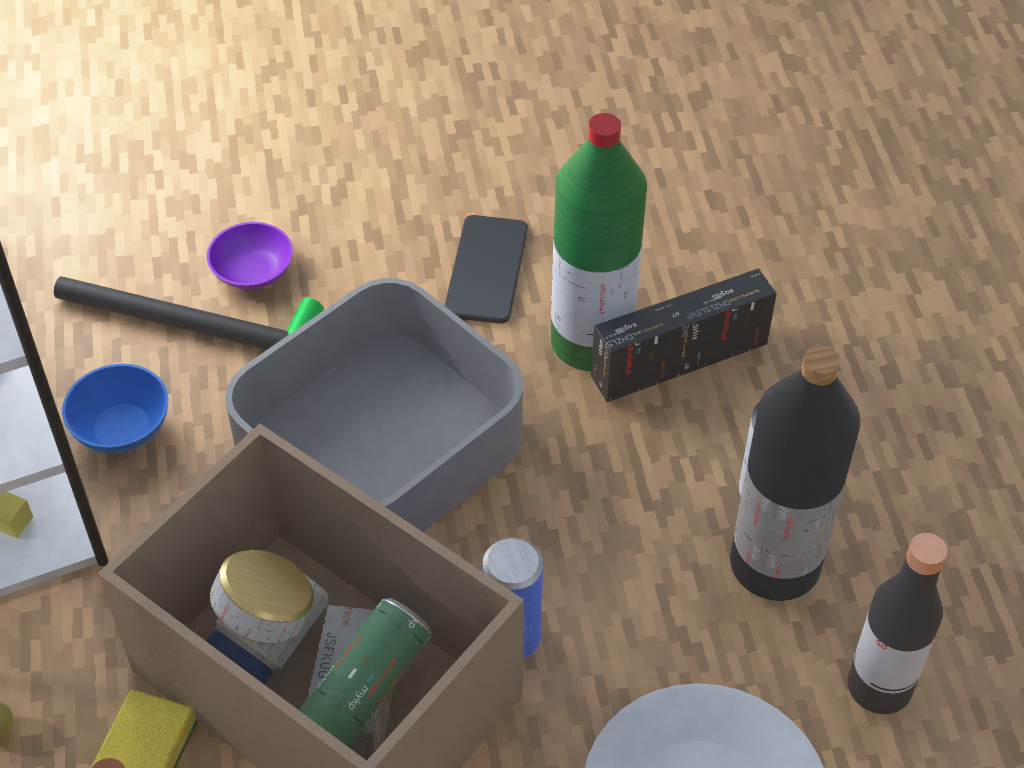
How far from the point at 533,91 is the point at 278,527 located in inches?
26.98

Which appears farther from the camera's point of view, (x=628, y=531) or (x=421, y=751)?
(x=628, y=531)

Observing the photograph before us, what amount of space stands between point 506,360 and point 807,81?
62.7 cm

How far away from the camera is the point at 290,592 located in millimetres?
1481

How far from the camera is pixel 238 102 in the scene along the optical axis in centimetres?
206.1

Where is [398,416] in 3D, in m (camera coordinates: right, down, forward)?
(-0.116, 0.033, 1.769)

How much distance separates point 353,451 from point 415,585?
23.7 centimetres

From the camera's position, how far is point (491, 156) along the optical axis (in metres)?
2.006

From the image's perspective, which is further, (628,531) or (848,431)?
(628,531)

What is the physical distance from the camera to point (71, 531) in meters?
1.670

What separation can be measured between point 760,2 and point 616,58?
0.700 feet

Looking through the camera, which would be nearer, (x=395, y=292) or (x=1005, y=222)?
(x=395, y=292)

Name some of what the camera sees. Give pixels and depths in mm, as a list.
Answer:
- bin (388, 399): 1782 mm
- bottle (794, 479): 1483 mm

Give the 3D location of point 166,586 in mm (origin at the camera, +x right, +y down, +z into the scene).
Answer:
(-309, 181, 1546)

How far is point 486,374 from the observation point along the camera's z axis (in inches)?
69.04

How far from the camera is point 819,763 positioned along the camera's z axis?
1.509 meters

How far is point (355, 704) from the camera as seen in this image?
143.8 cm

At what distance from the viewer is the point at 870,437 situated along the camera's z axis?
1.758 m
